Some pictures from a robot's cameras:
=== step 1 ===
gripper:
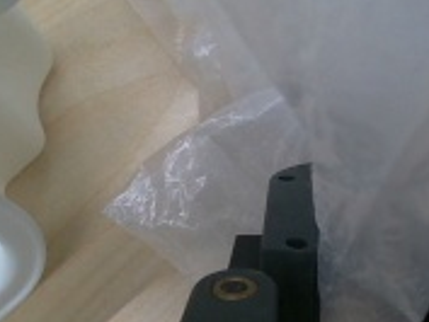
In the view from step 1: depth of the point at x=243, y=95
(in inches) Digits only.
4.6
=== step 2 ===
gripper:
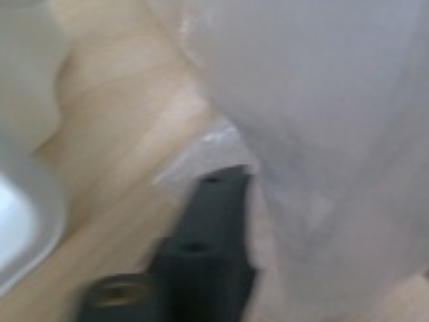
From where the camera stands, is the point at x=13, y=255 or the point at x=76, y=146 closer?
point at x=13, y=255
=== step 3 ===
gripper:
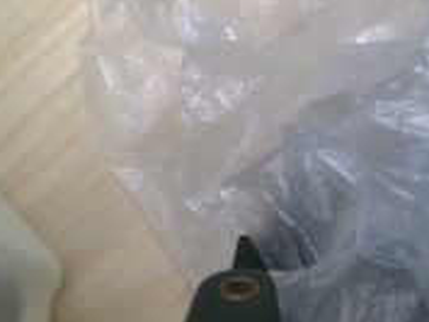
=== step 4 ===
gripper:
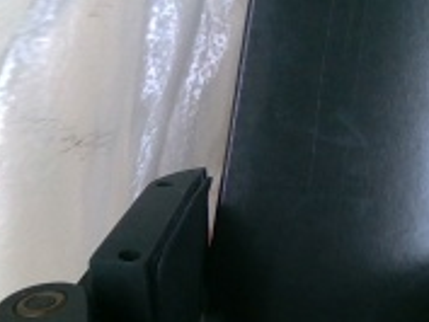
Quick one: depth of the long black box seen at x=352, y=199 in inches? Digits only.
3.4
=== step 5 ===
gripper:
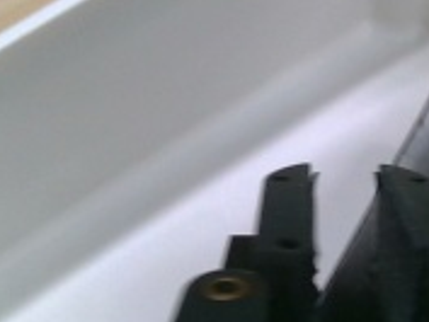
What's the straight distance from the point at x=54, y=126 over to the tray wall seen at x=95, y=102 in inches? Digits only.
0.6
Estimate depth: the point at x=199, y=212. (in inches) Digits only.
8.1
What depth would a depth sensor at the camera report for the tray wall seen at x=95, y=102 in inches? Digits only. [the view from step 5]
7.1
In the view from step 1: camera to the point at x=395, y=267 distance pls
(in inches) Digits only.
3.2
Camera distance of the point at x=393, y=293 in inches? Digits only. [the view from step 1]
3.1
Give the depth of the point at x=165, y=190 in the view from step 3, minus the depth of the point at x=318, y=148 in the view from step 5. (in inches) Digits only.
-3.1
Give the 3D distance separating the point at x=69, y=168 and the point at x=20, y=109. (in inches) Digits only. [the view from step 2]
0.9
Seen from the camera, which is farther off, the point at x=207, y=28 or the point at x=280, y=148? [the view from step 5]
point at x=280, y=148
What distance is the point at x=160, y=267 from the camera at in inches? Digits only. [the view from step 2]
3.1
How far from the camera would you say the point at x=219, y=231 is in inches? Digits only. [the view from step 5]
7.9
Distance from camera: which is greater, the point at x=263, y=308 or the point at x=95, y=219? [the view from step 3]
point at x=95, y=219
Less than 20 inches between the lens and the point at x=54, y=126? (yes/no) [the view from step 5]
yes
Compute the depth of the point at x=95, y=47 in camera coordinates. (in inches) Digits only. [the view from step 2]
6.1
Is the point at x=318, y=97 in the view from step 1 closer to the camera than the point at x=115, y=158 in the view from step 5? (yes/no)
yes
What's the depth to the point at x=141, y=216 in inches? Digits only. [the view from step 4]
3.4
